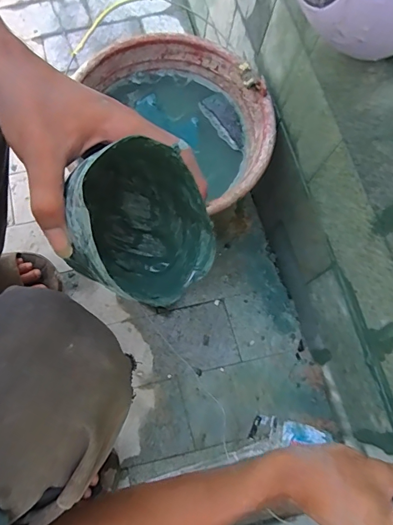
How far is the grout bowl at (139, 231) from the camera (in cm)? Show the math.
Endpoints: (139, 136), (140, 303)
Physical span ~ 10.1 cm
Span in the image = sqrt((140 - 139)**2 + (303 - 136)**2) = 167 px
Focal length ~ 410 px
Depth = focal length * physical span / span in the image = 410 * 10.1 / 167 = 24.8 cm
